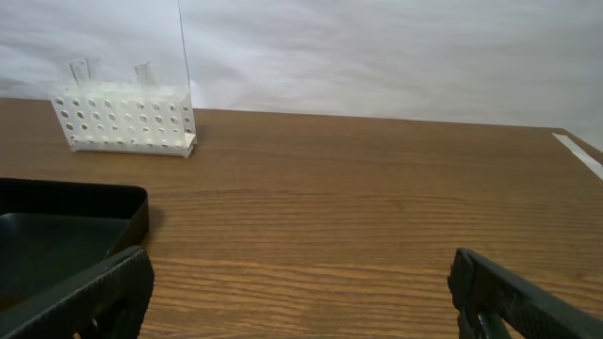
Prompt: In this image, how far are the gripper's fingertips from the white perforated plastic rack near (118, 117)?
Options: 35.9 inches | 17.1 inches
Response: 17.1 inches

Prompt: Given the gripper's current pointing direction, how far ahead of the fingertips is the black rectangular tray near (70, 221)?
Options: 5.2 inches | 3.6 inches | 7.6 inches
Response: 7.6 inches

Prompt: Tell me whether the black rectangular tray near (70, 221) sits left of the fingers.
Options: Yes | No
Response: Yes

